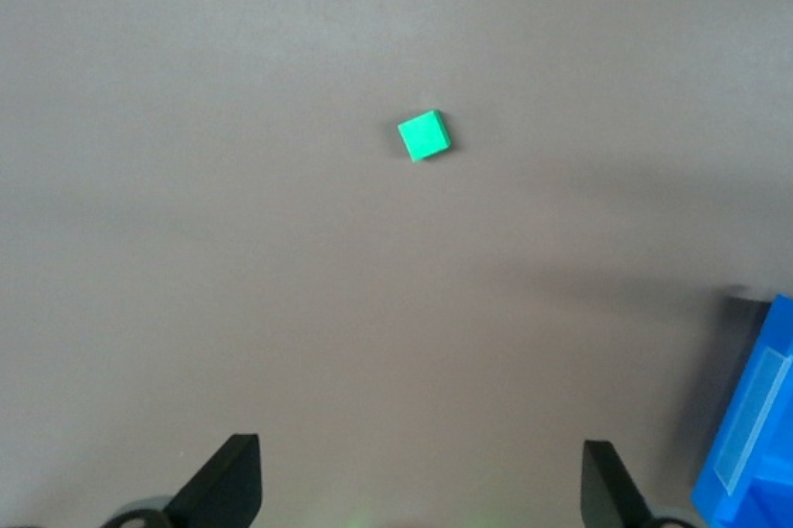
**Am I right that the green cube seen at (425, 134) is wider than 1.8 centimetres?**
Yes

